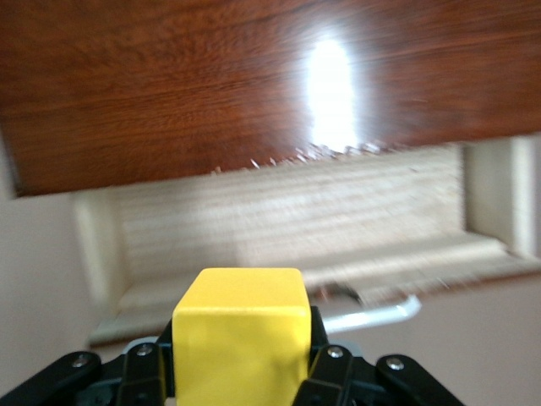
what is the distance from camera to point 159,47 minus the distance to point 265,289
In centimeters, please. The gap is 4 centimetres.
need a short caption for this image Gripper with a yellow block in front of an open wooden drawer.
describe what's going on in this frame A black gripper has a yellow block between its fingers at the bottom of the view. Beyond it is what looks like an open, pale wooden drawer under a glossy reddish-brown wood panel with a chipped edge. A bright light reflects off the panel.
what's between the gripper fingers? a yellow block
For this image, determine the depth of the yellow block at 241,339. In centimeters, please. 12 centimetres or so.
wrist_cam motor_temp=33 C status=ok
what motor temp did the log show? 33 C
